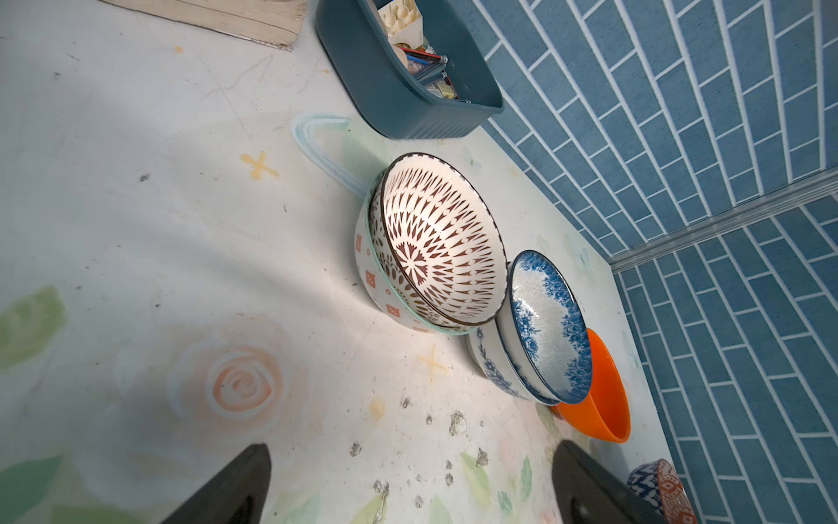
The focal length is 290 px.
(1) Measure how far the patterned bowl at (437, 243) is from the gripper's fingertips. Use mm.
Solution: 175
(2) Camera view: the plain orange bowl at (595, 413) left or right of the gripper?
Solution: right
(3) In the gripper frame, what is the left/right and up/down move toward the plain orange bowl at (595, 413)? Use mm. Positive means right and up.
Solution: [167, -132]
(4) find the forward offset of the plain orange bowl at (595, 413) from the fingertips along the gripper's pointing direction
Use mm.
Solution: 122
